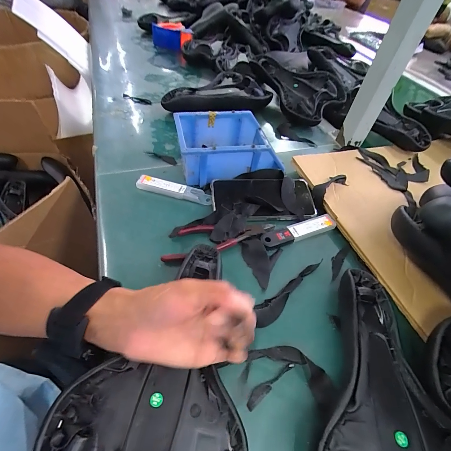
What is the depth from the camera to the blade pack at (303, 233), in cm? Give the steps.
Edges: (262, 242), (334, 220)
Actual size across the view ≈ 11.4 cm
Size in pixels = √((334 − 262)² + (242 − 220)²) = 75 px
Focal length ≈ 260 px
Distance = focal length × actual size / size in pixels = 260 × 11.4 / 75 = 39.5 cm
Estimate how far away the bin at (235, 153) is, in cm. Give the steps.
Edges: (182, 165), (283, 165)
Actual size across the view ≈ 18.0 cm
Size in pixels = 283 − 182 = 101 px
Distance = focal length × actual size / size in pixels = 260 × 18.0 / 101 = 46.3 cm
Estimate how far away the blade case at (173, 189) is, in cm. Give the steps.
Edges: (136, 180), (211, 200)
Actual size across the view ≈ 12.8 cm
Size in pixels = √((211 − 136)² + (200 − 180)²) = 78 px
Distance = focal length × actual size / size in pixels = 260 × 12.8 / 78 = 42.7 cm
